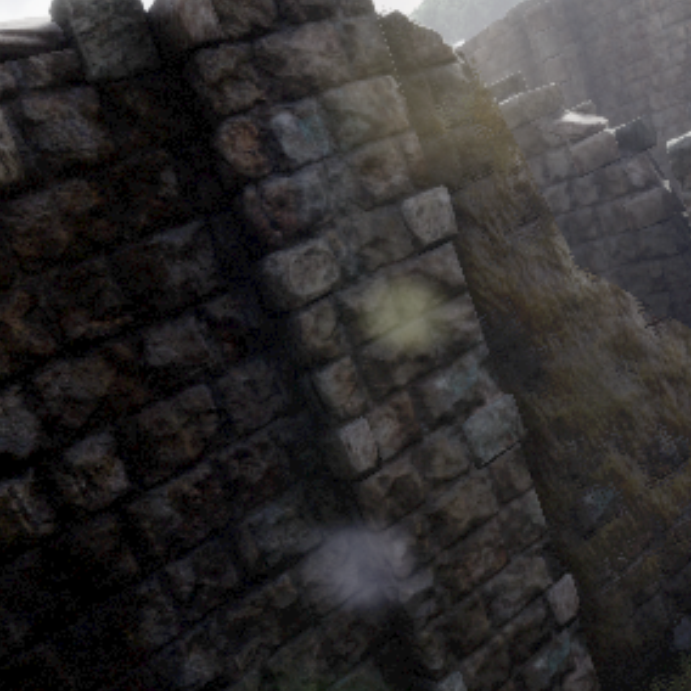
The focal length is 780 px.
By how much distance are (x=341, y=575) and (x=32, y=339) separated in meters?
2.28

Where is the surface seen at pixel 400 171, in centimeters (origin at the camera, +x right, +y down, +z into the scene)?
(36, -106, 495)

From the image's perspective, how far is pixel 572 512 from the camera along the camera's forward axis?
586cm

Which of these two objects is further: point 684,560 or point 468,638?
point 684,560

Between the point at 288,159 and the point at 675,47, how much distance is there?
55.2 feet

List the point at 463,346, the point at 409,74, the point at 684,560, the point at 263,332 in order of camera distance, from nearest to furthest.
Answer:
the point at 263,332, the point at 463,346, the point at 409,74, the point at 684,560

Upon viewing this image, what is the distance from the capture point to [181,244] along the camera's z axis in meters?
4.49

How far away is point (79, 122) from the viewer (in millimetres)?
4256

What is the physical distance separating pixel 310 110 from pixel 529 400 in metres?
2.57

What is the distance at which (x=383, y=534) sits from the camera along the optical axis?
15.3 ft

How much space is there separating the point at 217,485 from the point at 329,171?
6.35ft

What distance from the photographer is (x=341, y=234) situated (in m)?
4.68

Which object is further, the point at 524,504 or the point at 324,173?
the point at 524,504

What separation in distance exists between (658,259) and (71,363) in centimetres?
738

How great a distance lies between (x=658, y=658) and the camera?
6330mm

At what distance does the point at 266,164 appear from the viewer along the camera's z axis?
446cm

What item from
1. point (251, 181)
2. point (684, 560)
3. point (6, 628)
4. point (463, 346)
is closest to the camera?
point (6, 628)

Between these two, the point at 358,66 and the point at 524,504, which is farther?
the point at 524,504

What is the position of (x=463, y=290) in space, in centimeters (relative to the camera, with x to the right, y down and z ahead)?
(79, -34, 514)

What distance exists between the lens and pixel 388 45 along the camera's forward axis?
5.36 meters

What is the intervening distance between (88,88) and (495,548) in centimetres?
366

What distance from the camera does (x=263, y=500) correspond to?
15.1 feet

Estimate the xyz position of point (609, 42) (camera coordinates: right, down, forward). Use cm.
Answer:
(651, -730, 1952)
